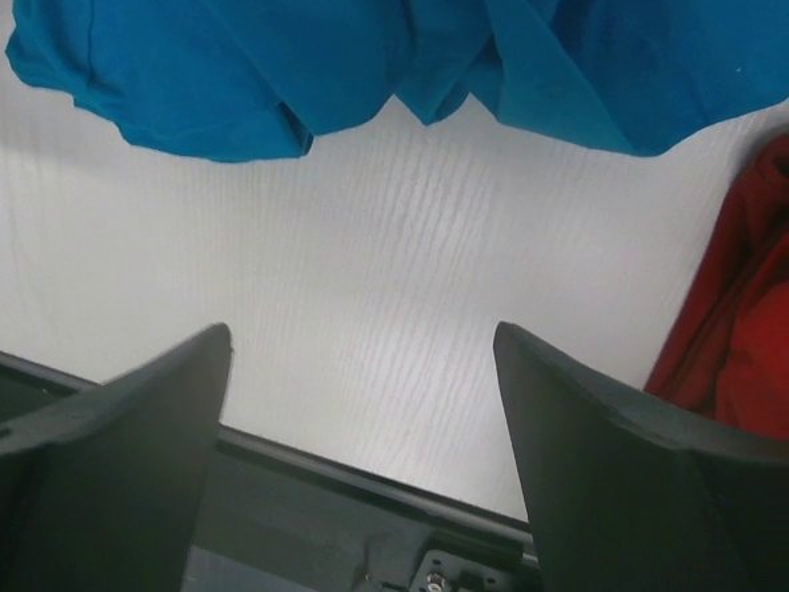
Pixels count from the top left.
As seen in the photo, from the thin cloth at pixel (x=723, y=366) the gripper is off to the left.
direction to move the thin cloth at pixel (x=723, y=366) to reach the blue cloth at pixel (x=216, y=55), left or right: left
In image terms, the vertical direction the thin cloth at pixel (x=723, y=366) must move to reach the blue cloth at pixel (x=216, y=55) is up.
